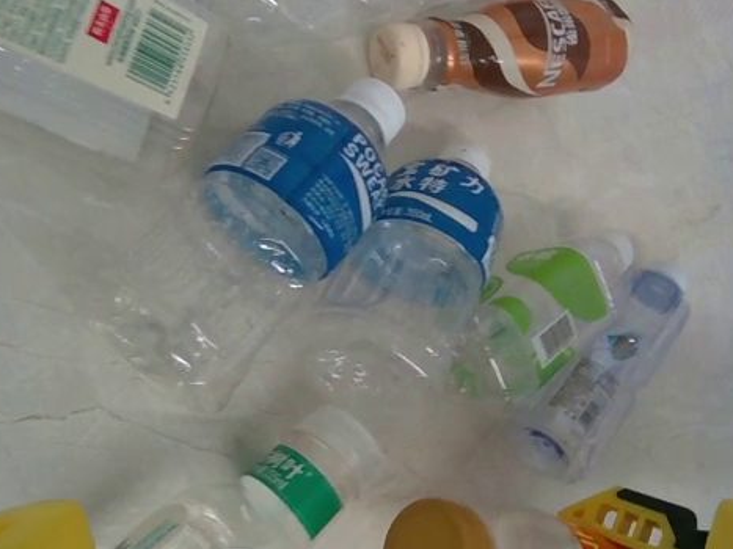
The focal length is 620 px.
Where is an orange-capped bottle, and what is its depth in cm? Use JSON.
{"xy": [534, 46], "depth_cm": 33.2}
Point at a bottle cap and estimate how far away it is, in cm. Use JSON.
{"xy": [397, 46], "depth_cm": 30.3}
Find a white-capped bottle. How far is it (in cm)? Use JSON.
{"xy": [383, 328], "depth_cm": 23.6}
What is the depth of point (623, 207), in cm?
46.8
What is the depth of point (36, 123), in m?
0.226
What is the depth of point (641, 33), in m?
0.500
